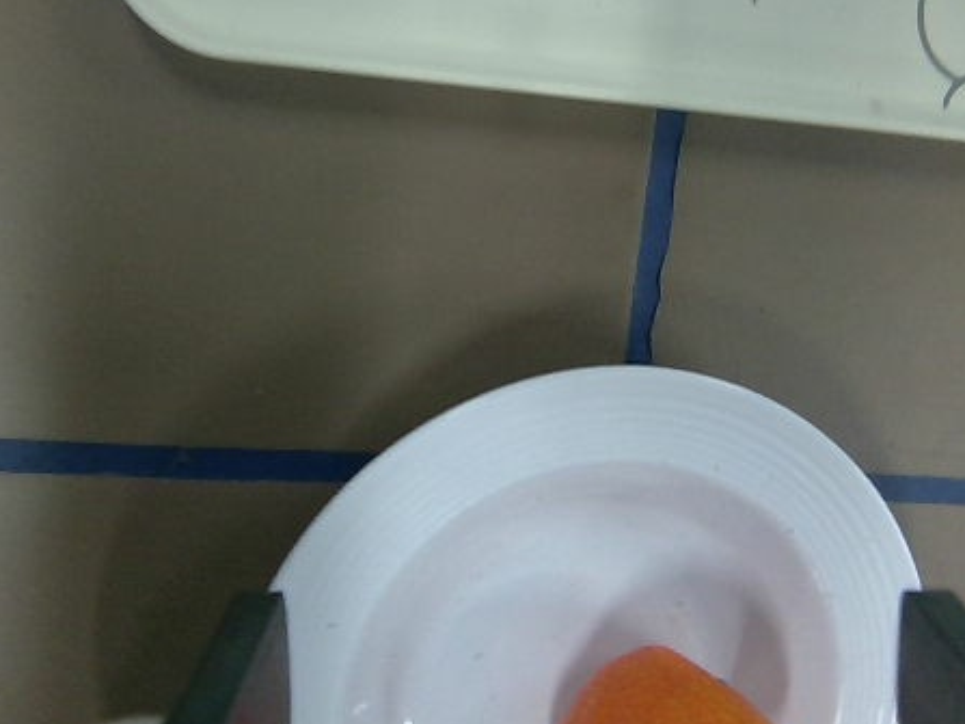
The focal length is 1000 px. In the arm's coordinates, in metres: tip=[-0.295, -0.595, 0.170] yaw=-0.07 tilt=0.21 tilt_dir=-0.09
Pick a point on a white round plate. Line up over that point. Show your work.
White round plate: at (575, 519)
Where the gripper would land: (437, 378)
Offset right in the image ≈ 0.042 m
Offset up in the image ≈ -0.044 m
Image right, in the arm's axes = (cos(yaw), sin(yaw)) = (cos(-0.07), sin(-0.07)) = (0.998, -0.070)
Image up, in the arm's axes = (-sin(yaw), cos(yaw)) = (0.070, 0.998)
Move = offset right * image right + offset up * image up = 0.042 * (0.998, -0.070) + (-0.044) * (0.070, 0.998) = (0.039, -0.047) m
Goal = tip + move = (-0.295, -0.595) + (0.039, -0.047) = (-0.256, -0.642) m
Distance to move = sqrt(0.039^2 + (-0.047)^2) = 0.061 m
Lined up already (within 0.02 m)? 0.061 >= 0.02, so no
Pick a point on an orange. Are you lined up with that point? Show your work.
Orange: at (653, 714)
Where the gripper would land: (437, 378)
Offset right in the image ≈ 0.062 m
Offset up in the image ≈ -0.103 m
Image right, in the arm's axes = (cos(yaw), sin(yaw)) = (cos(-0.07), sin(-0.07)) = (0.998, -0.070)
Image up, in the arm's axes = (-sin(yaw), cos(yaw)) = (0.070, 0.998)
Move = offset right * image right + offset up * image up = 0.062 * (0.998, -0.070) + (-0.103) * (0.070, 0.998) = (0.055, -0.107) m
Goal = tip + move = (-0.295, -0.595) + (0.055, -0.107) = (-0.240, -0.702) m
Distance to move = sqrt(0.055^2 + (-0.107)^2) = 0.120 m
Lined up (within 0.02 m)? 0.120 >= 0.02, so no
